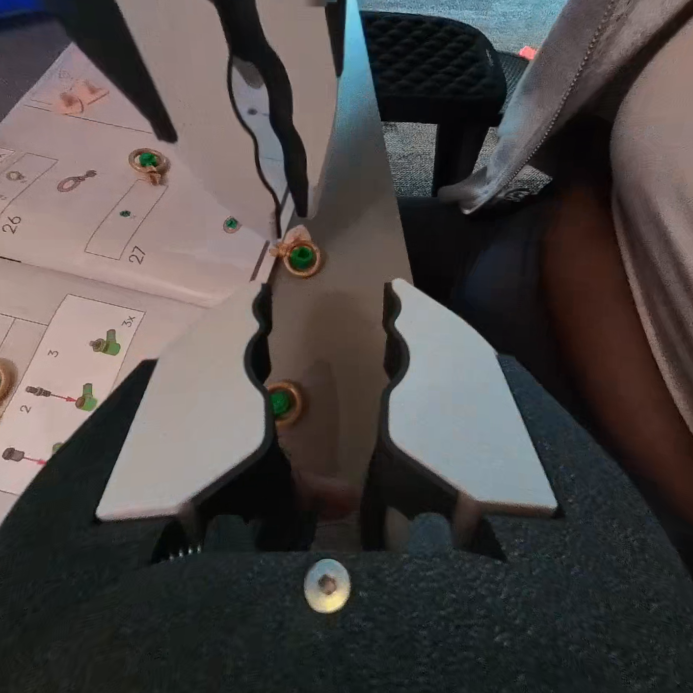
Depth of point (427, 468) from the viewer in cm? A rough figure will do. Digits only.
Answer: 7
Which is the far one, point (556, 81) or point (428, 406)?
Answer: point (556, 81)
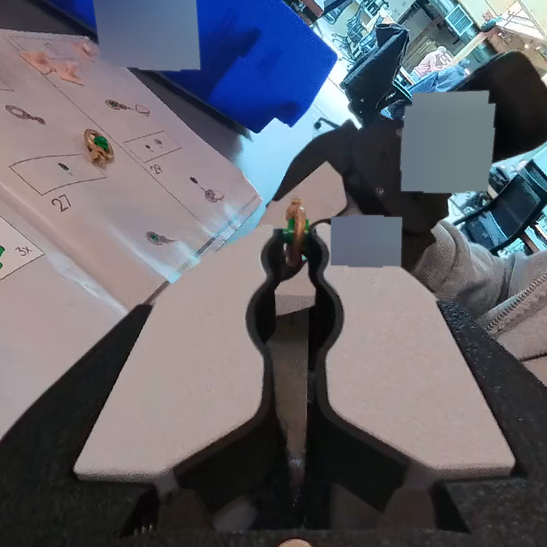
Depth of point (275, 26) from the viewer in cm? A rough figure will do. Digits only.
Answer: 35
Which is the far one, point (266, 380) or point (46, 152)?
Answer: point (46, 152)
